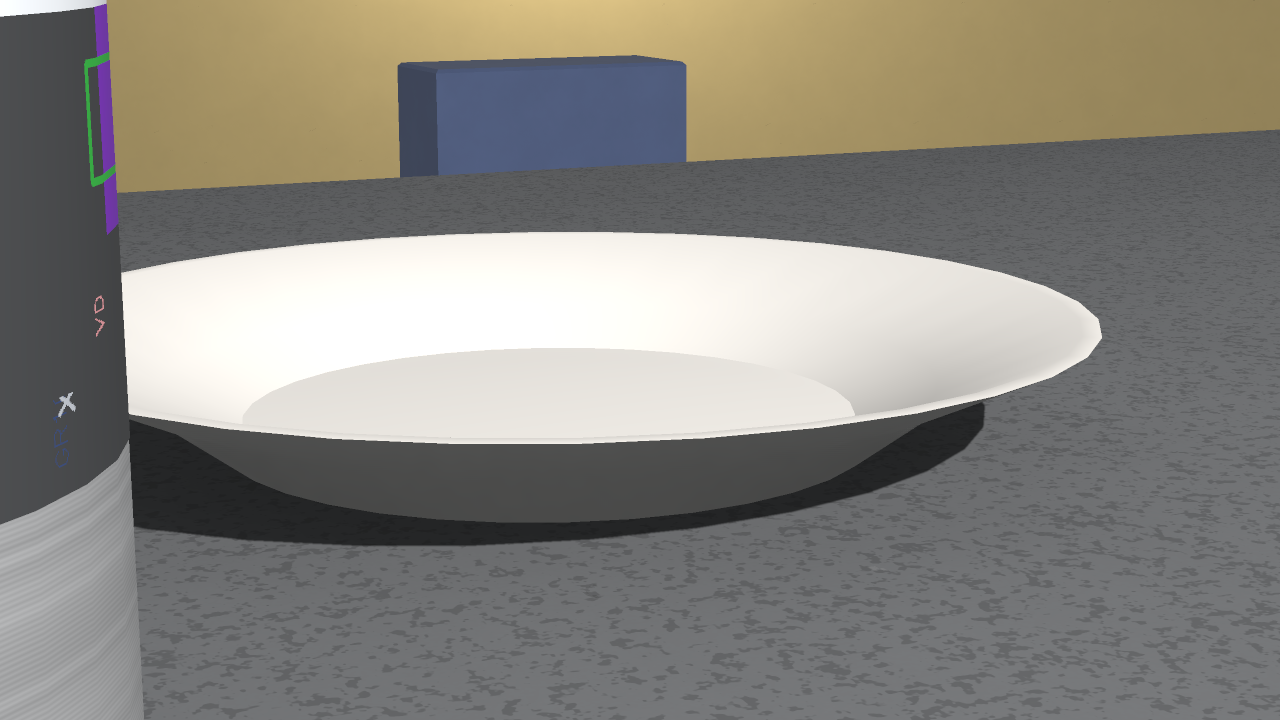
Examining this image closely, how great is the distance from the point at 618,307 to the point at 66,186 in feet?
0.82

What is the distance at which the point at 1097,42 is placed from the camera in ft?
11.48

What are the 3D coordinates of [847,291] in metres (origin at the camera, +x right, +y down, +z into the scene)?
(0.039, -0.013, 0.394)

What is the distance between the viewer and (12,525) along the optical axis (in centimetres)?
15.5

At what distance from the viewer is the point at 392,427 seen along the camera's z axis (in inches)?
13.17

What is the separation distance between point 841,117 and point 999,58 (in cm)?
28.2

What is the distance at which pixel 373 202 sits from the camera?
631 millimetres

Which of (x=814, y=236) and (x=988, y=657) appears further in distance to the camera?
(x=814, y=236)

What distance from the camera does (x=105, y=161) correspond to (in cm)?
17.0

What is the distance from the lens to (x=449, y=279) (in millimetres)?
412

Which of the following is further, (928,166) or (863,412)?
(928,166)

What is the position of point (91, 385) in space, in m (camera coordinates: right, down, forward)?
(-0.043, 0.002, 0.166)

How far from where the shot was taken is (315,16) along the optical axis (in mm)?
3361

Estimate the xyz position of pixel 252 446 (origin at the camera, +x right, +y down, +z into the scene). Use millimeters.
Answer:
(-52, 12, 279)

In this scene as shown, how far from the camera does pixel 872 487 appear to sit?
1.030 feet

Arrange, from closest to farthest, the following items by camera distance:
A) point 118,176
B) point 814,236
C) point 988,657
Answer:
point 988,657, point 814,236, point 118,176

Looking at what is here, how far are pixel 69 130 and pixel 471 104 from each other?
213.4cm

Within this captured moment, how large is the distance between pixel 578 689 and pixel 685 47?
3247mm

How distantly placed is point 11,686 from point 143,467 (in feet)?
0.56

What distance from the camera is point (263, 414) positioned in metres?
0.34

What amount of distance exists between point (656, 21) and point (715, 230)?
9.486 feet

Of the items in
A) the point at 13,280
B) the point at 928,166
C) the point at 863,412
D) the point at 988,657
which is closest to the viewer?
the point at 13,280
